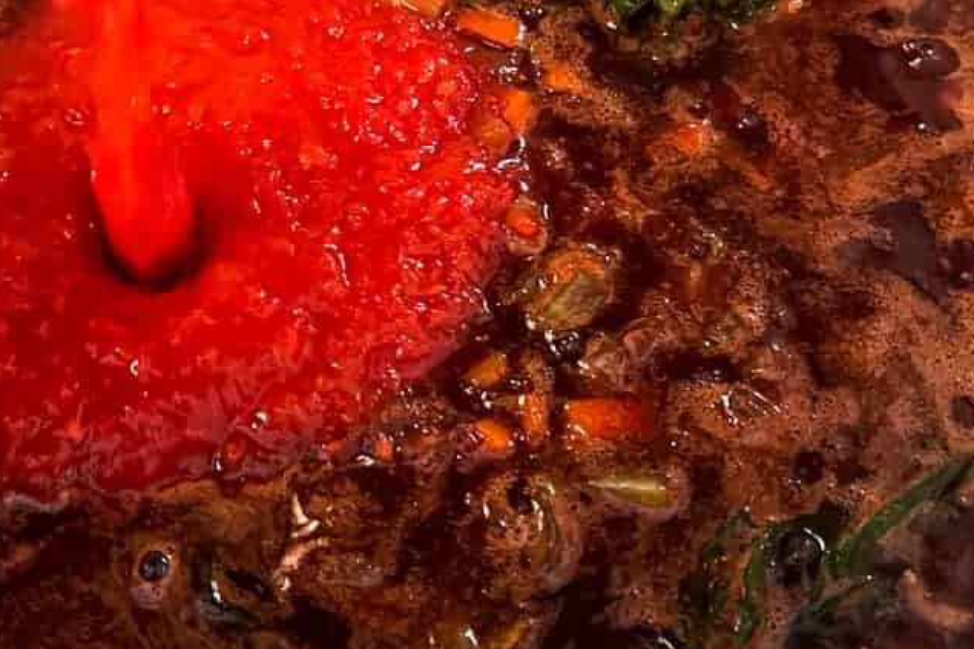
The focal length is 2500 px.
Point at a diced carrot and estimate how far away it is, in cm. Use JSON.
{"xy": [608, 419], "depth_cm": 38.5}
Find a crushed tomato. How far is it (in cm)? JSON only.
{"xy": [276, 230], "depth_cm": 39.8}
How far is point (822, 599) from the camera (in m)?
0.370
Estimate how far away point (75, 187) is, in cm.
40.5
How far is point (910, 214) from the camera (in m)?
0.413
